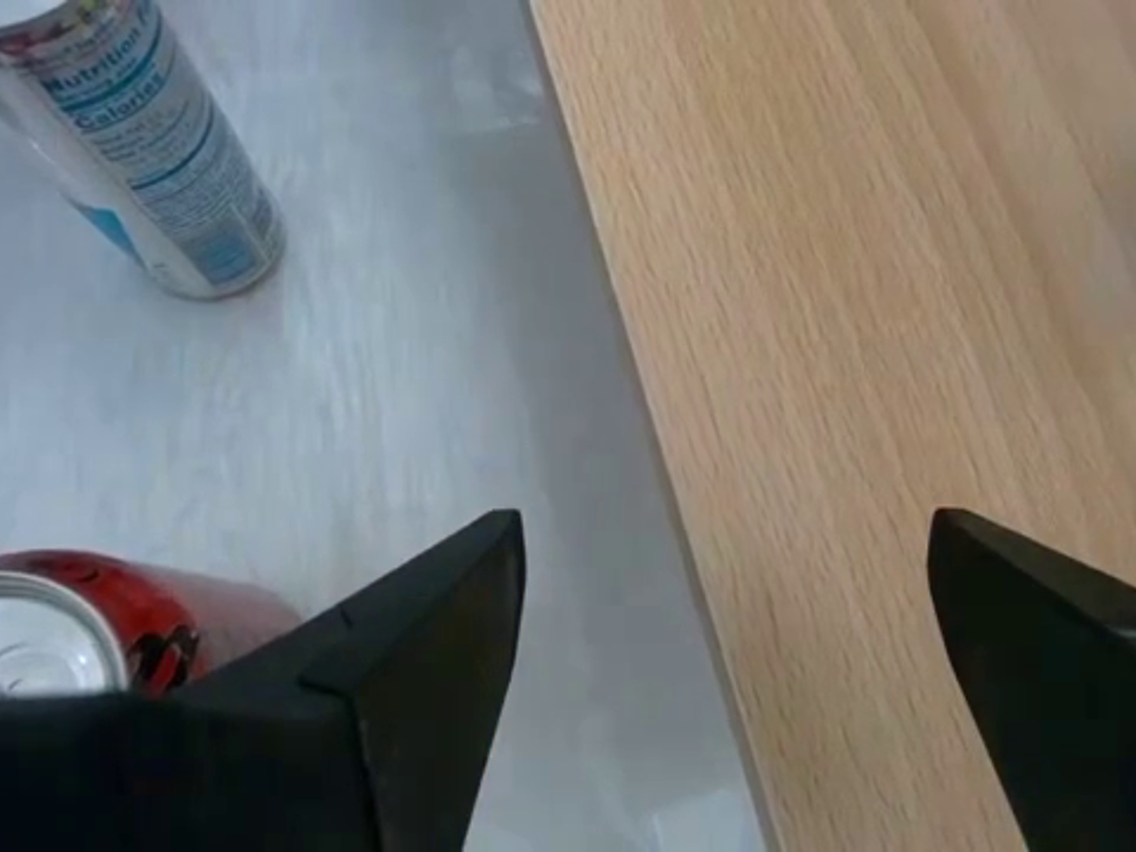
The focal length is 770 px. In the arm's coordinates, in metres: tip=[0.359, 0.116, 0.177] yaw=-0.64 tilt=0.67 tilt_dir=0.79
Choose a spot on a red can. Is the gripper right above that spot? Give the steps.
Red can: pixel (48, 628)
Spot straight below the gripper: (690, 583)
Gap right in the image: about -0.122 m
Gap up in the image: about -0.009 m
Image right, in the arm's axes = (cos(yaw), sin(yaw)) = (cos(-0.64), sin(-0.64)) = (0.802, -0.597)
Image up, in the arm's axes = (-sin(yaw), cos(yaw)) = (0.597, 0.802)
Move = gap right * image right + gap up * image up = -0.122 * (0.802, -0.597) + (-0.009) * (0.597, 0.802) = (-0.103, 0.066) m
Goal = tip + move = (0.359, 0.116) + (-0.103, 0.066) = (0.256, 0.182) m
Length of the move = sqrt((-0.103)^2 + 0.066^2) = 0.122 m
Lined up (within 0.02 m)? 0.122 >= 0.02, so no
